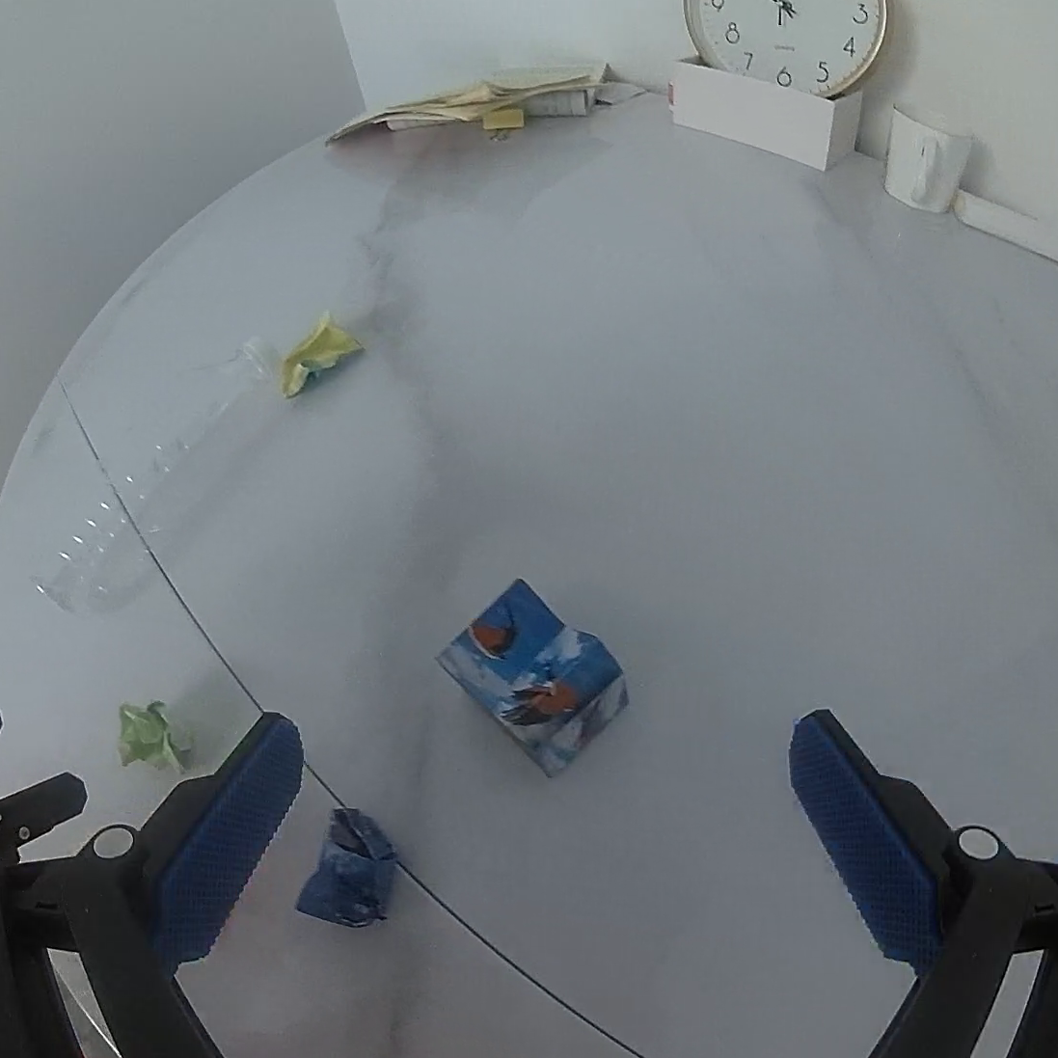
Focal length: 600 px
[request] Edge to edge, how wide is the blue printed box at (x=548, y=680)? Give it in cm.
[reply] 4.7 cm
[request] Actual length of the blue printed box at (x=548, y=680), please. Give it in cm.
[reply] 6.8 cm
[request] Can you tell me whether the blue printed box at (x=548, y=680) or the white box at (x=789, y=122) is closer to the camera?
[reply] The blue printed box
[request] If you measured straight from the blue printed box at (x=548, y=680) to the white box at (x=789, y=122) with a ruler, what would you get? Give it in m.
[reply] 0.579 m
